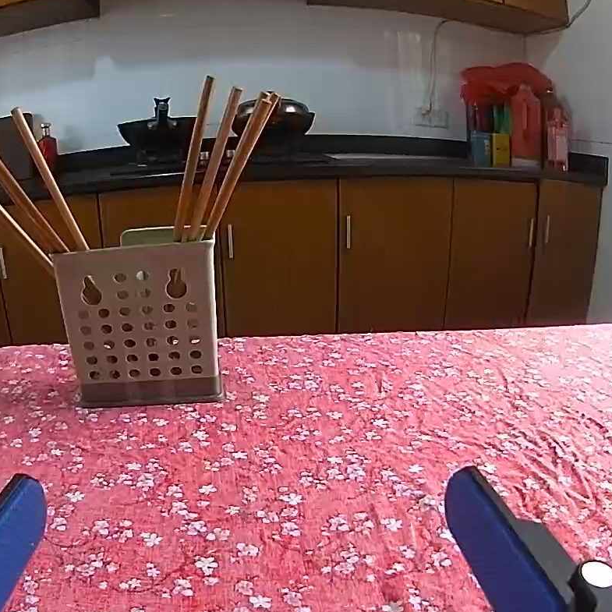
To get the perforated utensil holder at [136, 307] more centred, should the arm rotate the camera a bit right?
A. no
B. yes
A.

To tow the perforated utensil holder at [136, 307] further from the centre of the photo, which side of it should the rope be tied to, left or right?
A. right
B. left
B.

